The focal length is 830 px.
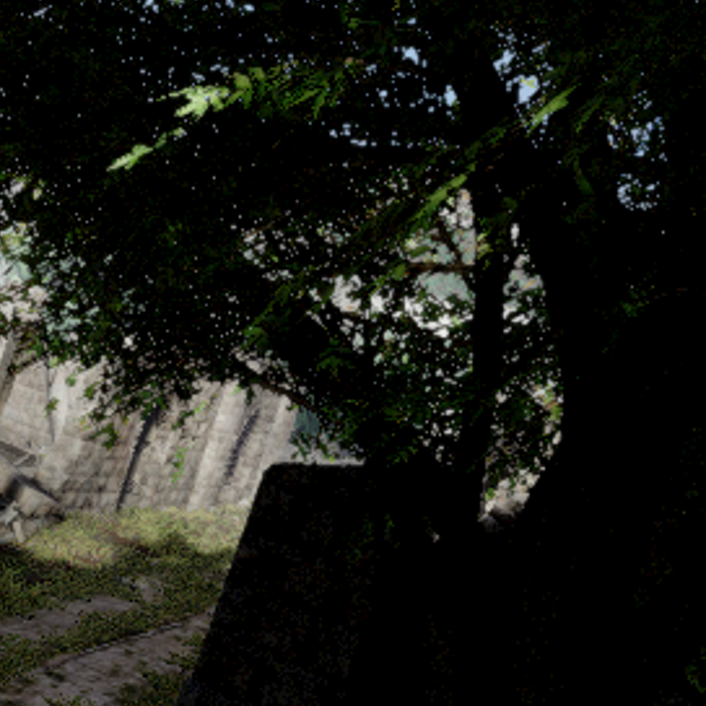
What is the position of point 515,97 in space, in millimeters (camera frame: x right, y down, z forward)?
(496, -789, 2530)

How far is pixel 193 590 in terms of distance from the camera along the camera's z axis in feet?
63.4

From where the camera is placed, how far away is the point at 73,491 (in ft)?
74.9

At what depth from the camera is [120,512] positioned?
25332 mm

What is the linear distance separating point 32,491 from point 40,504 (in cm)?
43

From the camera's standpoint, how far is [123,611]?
1644 cm

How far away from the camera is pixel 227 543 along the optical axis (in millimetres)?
25195

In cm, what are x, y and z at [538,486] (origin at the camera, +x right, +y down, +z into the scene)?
(99, 71, 451)

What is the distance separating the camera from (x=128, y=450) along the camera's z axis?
2476cm

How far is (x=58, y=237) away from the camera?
321cm

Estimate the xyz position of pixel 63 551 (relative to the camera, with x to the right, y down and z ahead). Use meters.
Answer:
(-6.78, 4.61, 19.51)

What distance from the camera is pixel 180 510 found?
27.7m

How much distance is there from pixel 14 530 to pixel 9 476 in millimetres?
2346

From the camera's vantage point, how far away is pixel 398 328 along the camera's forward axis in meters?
4.97
